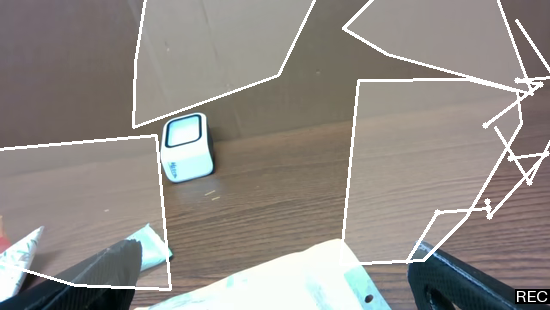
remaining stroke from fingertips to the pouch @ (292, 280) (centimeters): 12.2
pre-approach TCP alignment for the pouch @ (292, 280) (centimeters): right: 1.9 / down: 15.1
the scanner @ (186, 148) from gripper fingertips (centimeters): 44.6
